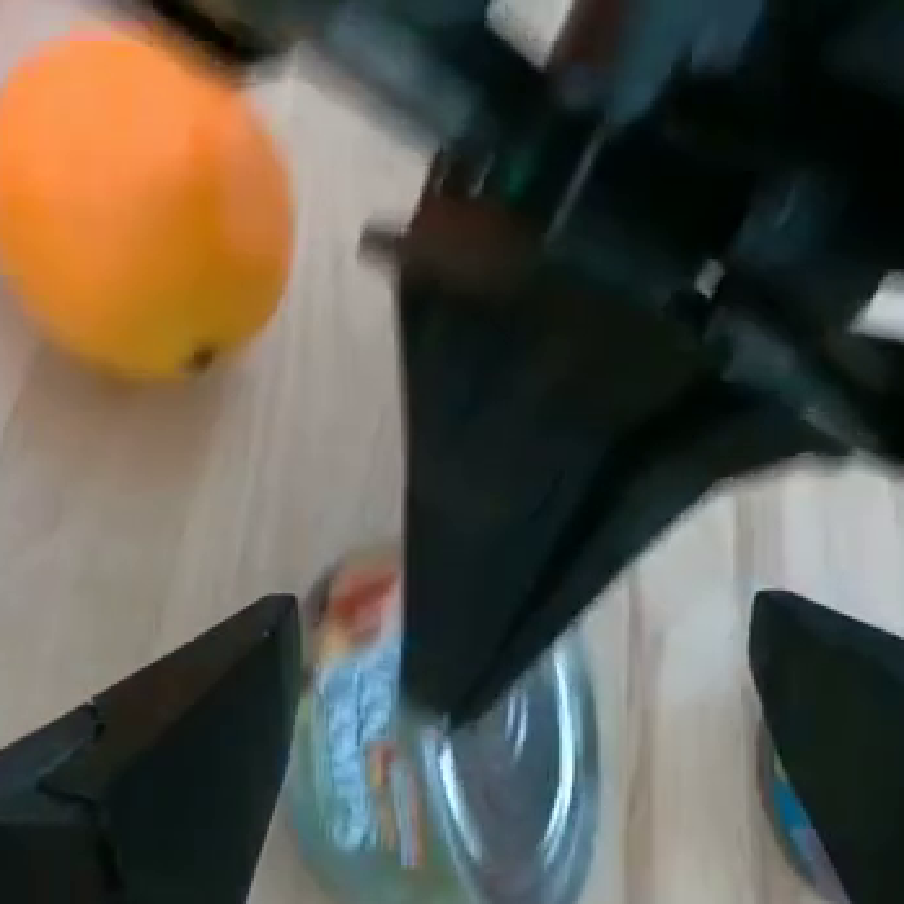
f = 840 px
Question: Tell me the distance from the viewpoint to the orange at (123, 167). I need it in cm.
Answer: Roughly 16.9 cm.

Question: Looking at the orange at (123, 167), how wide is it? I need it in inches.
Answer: Roughly 2.5 in.

